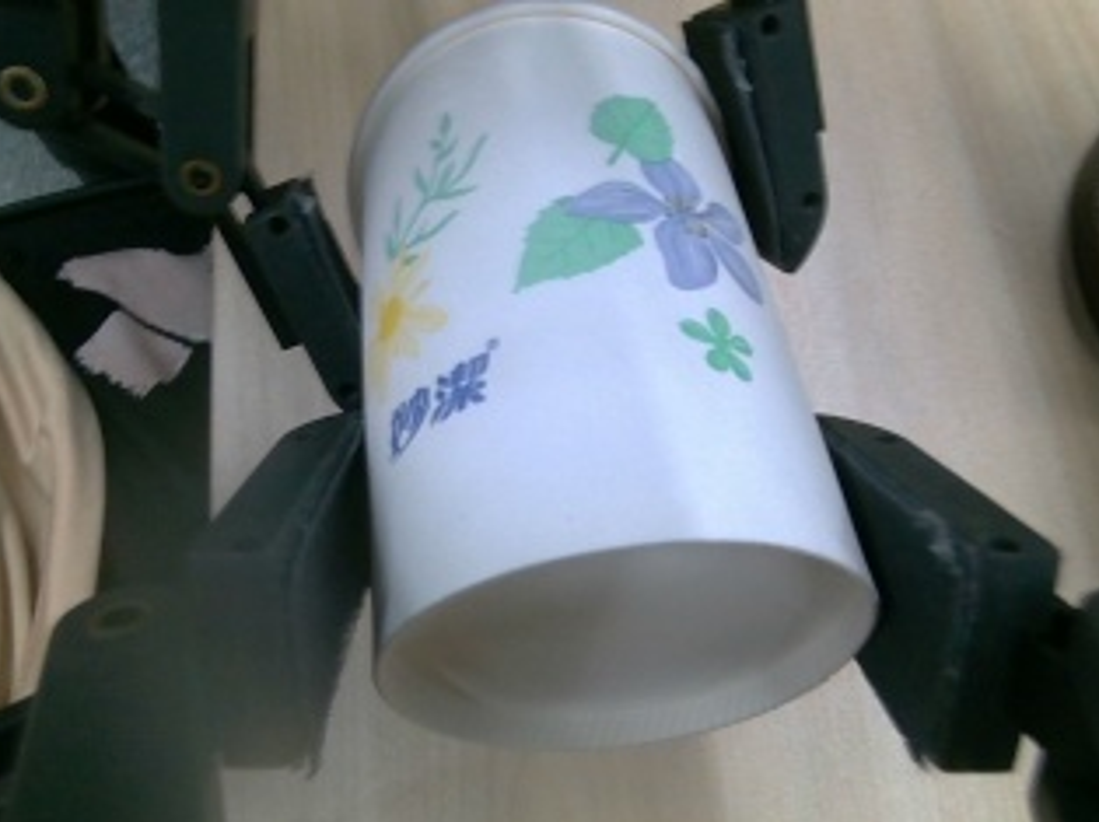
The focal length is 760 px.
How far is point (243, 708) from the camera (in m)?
0.064
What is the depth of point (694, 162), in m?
0.084
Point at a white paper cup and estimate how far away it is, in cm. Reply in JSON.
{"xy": [624, 589], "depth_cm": 6.1}
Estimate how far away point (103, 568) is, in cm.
26.0
